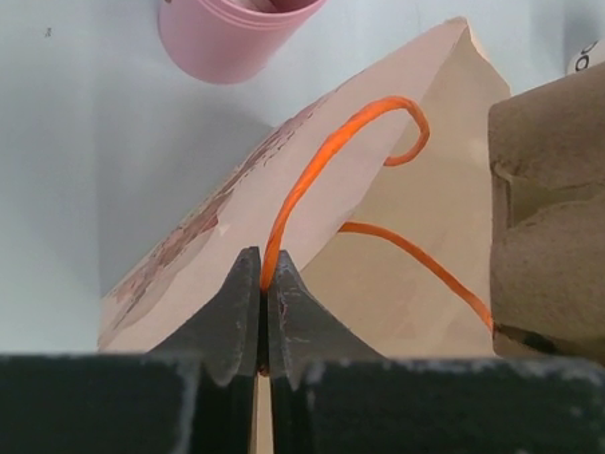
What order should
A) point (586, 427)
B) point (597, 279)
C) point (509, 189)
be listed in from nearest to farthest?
point (586, 427) < point (597, 279) < point (509, 189)

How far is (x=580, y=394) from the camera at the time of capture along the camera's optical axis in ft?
0.110

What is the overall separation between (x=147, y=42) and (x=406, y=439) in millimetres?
443

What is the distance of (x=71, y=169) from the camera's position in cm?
39.9

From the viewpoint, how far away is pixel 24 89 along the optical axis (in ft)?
1.270

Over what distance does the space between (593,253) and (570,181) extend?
0.021m

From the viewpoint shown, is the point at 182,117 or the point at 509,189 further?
the point at 182,117

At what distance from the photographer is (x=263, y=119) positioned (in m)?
0.452

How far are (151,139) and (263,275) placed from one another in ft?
1.070

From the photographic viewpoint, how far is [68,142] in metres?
0.398

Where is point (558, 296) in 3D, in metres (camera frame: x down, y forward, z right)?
(0.015, 0.118, 0.057)

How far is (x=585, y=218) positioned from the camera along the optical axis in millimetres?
116

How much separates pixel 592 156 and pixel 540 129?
0.055 ft

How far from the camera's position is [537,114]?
0.133 m

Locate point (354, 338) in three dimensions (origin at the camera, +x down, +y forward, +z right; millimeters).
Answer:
(18, 89, 9)

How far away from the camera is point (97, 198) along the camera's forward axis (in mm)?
406

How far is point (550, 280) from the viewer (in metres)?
0.120

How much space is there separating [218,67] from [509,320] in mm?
324

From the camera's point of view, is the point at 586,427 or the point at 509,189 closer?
the point at 586,427

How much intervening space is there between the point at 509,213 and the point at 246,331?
0.265ft

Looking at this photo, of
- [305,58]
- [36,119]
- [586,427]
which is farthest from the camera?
[305,58]

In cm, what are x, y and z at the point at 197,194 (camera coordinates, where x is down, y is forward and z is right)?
(-2.8, 43.3, -8.8)

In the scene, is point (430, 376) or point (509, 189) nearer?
point (430, 376)
